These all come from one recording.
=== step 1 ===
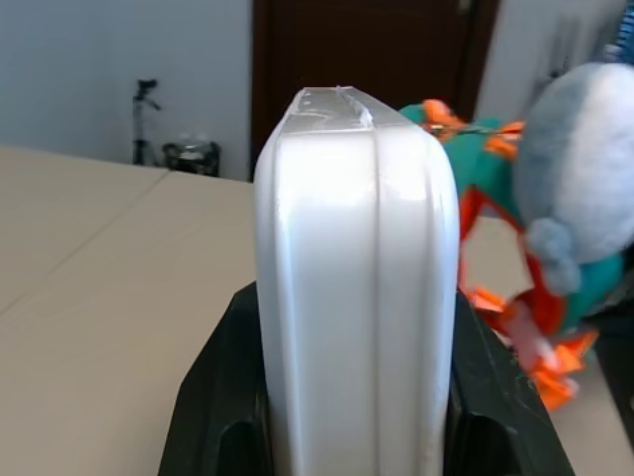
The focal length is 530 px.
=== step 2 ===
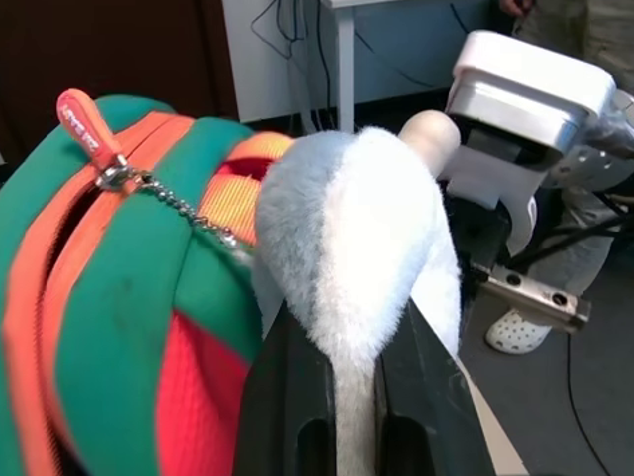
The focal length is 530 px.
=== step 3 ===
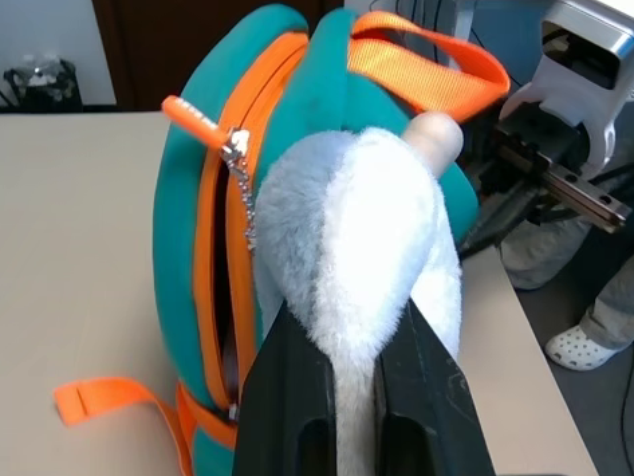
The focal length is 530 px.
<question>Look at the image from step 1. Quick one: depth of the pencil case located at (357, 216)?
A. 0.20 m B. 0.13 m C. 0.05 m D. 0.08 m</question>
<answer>D.</answer>
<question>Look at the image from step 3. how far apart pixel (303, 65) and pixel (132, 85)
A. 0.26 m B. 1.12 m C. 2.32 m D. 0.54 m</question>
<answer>C.</answer>
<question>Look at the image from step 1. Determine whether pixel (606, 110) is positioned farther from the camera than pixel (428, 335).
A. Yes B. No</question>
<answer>A.</answer>
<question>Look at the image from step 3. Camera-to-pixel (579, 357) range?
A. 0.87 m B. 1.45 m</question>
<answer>B.</answer>
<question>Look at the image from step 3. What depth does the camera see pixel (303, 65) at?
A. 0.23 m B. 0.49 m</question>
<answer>A.</answer>
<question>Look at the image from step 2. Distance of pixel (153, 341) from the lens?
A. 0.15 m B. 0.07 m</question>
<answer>A.</answer>
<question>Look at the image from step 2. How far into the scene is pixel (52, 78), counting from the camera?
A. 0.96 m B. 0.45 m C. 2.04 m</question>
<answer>C.</answer>
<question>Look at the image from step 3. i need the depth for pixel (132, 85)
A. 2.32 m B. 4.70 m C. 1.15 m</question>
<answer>A.</answer>
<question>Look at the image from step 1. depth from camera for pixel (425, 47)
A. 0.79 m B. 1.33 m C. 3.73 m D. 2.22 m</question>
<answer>D.</answer>
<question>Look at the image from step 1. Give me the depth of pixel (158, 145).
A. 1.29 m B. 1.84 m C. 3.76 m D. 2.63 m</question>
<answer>D.</answer>
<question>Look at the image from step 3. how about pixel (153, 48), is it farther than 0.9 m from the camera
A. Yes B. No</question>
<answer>A.</answer>
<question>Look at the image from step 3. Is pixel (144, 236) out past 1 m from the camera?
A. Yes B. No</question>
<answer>B.</answer>
